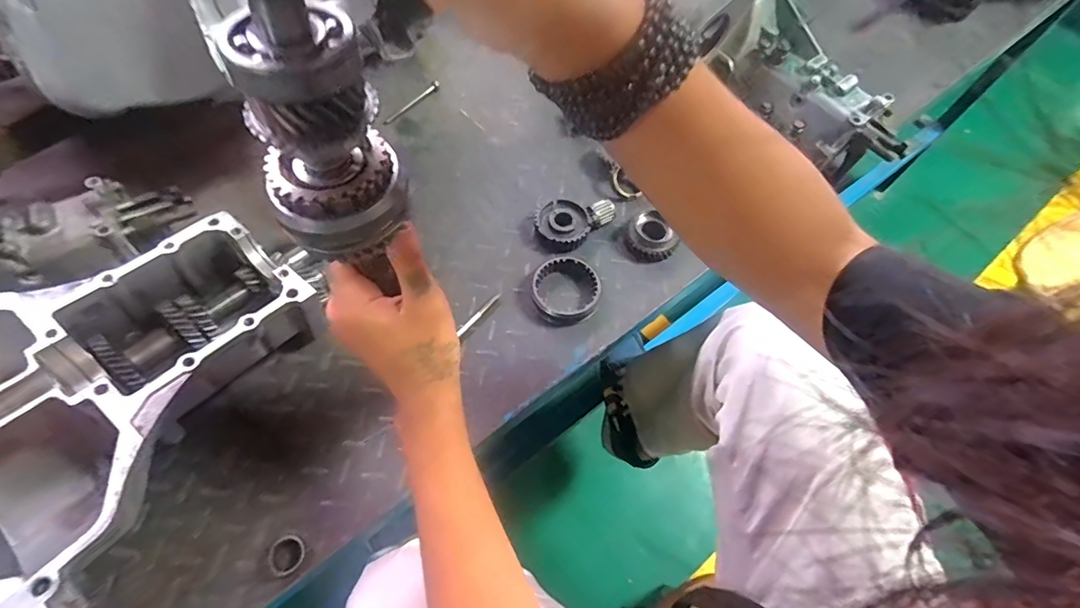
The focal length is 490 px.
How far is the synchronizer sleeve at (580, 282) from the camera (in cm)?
57.8
